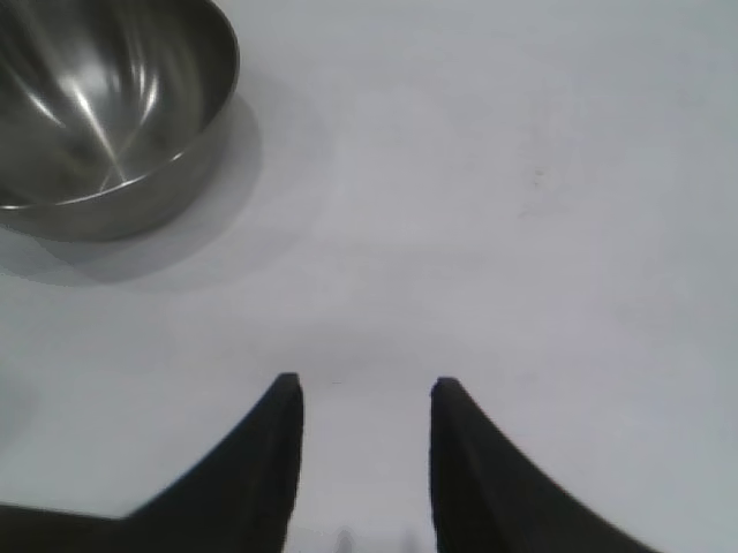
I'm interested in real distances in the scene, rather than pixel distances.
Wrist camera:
how far away is the spot at pixel (x=218, y=197) from the spot at pixel (x=262, y=17)

It comes to 18cm.

What's the camera depth reading for the spot at pixel (x=404, y=129)?

Roughly 39cm.

camera distance: the spot at pixel (x=68, y=408) less than the spot at pixel (x=87, y=101)? Answer yes or no.

Yes.

I want to know how far the spot at pixel (x=383, y=97) is from the camera.

I'd estimate 41cm.

From the camera, how far is the spot at pixel (x=262, y=17)?

I'd estimate 46cm.

